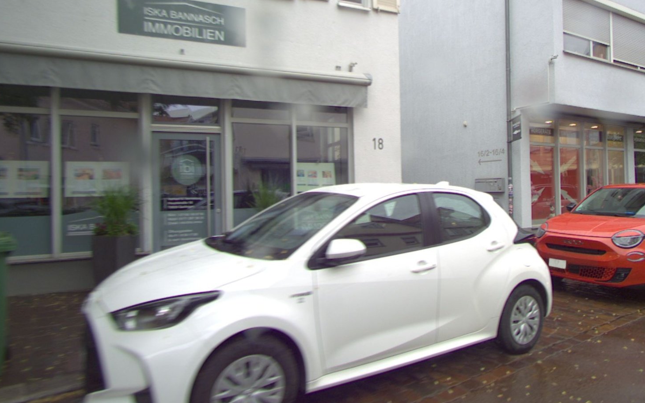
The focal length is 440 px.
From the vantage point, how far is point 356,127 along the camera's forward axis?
7.75 meters

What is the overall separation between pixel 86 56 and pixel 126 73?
497 millimetres

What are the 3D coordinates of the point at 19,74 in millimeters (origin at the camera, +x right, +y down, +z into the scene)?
(-3848, -1569, 5872)

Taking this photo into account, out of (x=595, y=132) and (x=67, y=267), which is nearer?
(x=67, y=267)

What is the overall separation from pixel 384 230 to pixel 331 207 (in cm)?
122

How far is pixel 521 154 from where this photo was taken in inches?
401

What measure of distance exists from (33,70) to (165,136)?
176 cm

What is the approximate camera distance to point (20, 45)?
5.81 metres

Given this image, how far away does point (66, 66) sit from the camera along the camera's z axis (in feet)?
19.8

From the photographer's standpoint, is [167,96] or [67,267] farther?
[167,96]

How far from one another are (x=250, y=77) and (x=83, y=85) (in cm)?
225

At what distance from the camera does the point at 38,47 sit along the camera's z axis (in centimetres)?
588

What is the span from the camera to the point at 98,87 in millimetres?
6132

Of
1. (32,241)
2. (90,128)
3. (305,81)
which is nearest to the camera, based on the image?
(32,241)

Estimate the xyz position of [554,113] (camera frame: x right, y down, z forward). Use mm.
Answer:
(5602, -2040, 10103)

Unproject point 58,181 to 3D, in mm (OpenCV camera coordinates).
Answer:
(-3571, -272, 6275)

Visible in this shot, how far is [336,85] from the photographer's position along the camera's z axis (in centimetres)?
737

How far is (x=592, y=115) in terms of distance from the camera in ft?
35.4

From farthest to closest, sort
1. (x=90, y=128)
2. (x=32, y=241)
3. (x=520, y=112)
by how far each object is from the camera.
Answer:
(x=90, y=128) → (x=520, y=112) → (x=32, y=241)

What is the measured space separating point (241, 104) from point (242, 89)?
1.22 m

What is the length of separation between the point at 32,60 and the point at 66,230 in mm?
2188

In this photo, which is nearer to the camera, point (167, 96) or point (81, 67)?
point (81, 67)

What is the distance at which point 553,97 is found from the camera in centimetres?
936
